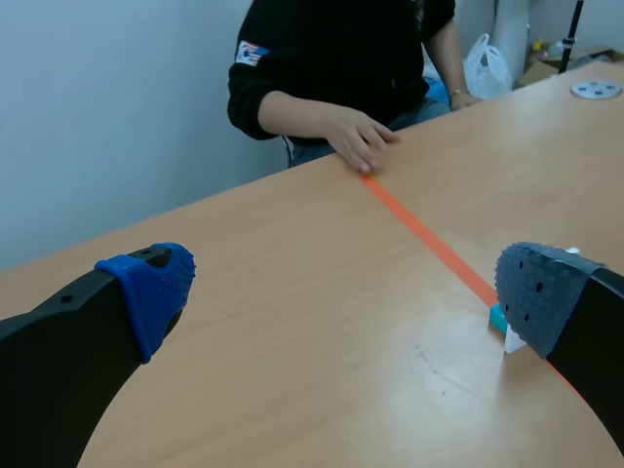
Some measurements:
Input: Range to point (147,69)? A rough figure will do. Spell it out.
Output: Eight hundred twenty-eight millimetres
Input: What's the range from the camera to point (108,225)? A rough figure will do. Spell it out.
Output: Nine hundred thirteen millimetres
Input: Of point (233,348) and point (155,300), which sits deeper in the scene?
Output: Point (233,348)
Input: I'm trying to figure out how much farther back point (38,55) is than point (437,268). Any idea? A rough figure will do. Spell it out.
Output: Two hundred seventy-eight millimetres
